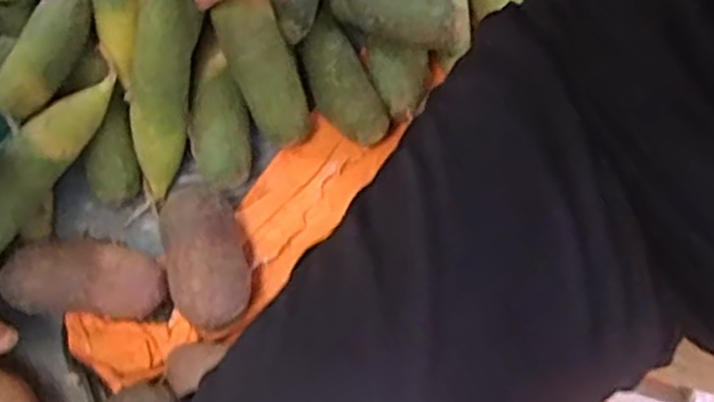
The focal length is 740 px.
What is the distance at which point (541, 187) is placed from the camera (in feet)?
1.145

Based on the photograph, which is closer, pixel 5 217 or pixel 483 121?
pixel 483 121

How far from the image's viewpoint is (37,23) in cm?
66.1

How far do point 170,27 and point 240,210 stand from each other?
0.620 ft

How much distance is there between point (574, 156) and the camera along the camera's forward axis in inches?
14.10

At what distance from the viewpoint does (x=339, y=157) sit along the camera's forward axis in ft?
2.467

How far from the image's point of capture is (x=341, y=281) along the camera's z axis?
13.02 inches

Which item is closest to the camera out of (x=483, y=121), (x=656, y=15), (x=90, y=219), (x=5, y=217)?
(x=656, y=15)

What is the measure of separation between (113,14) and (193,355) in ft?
1.051

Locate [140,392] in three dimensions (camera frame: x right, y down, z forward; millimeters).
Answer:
(-174, 151, 591)

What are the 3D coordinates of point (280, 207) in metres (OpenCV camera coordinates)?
(-0.077, 0.005, 0.731)

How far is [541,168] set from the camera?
351 millimetres

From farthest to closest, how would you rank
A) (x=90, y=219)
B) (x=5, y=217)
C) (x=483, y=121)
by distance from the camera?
(x=90, y=219) → (x=5, y=217) → (x=483, y=121)

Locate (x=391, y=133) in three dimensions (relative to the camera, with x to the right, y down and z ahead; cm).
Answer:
(3.3, -6.9, 74.9)

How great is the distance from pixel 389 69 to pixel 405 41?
0.045m

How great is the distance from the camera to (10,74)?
0.641 metres

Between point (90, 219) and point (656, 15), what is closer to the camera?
point (656, 15)

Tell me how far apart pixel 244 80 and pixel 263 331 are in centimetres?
44.4

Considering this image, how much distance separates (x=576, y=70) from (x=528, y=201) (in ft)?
0.240

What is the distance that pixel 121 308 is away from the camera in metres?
0.656

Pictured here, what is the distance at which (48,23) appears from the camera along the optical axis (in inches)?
26.04

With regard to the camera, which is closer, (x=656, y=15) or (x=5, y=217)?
(x=656, y=15)

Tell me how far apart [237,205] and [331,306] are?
0.430 meters
